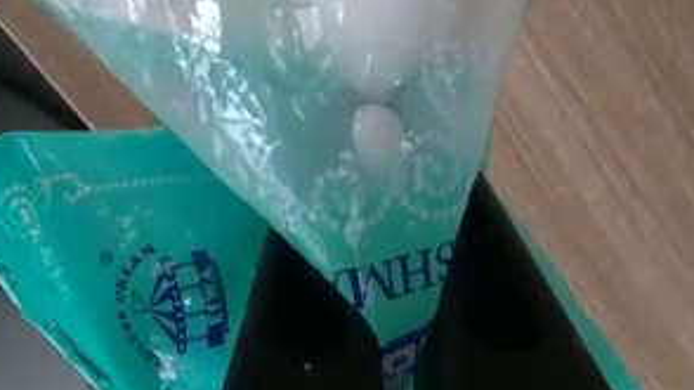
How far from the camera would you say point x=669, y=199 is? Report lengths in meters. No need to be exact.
0.32 meters
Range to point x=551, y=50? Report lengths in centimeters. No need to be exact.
29 centimeters
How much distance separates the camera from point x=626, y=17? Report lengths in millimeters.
293 millimeters
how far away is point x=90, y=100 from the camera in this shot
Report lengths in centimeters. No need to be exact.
26 centimeters
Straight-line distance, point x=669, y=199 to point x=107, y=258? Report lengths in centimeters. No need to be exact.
26 centimeters
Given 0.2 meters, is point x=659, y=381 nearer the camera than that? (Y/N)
N
